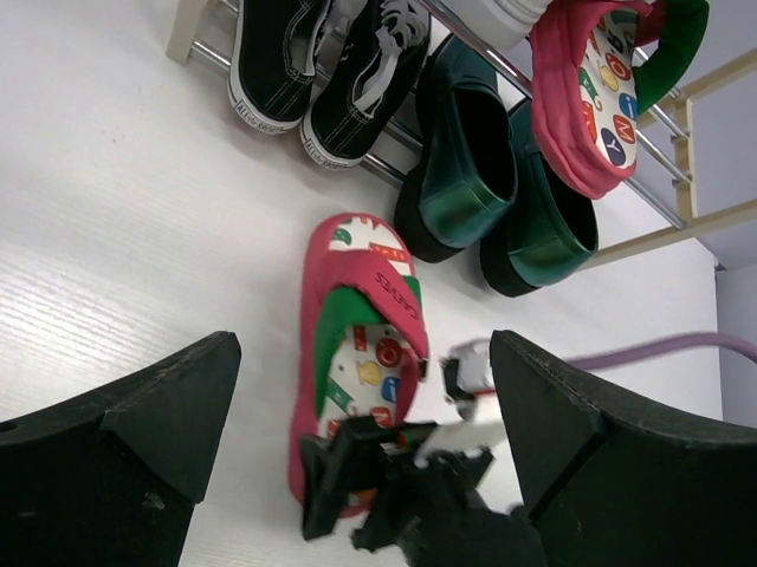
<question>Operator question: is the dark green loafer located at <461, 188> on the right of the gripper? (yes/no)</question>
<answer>yes</answer>
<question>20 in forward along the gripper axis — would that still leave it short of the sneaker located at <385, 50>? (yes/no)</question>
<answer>no</answer>
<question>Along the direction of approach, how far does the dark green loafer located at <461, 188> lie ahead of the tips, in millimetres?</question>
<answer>214</answer>
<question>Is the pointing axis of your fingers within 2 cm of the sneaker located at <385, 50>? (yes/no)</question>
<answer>no</answer>
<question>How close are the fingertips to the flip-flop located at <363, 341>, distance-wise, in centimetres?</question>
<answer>23.0</answer>
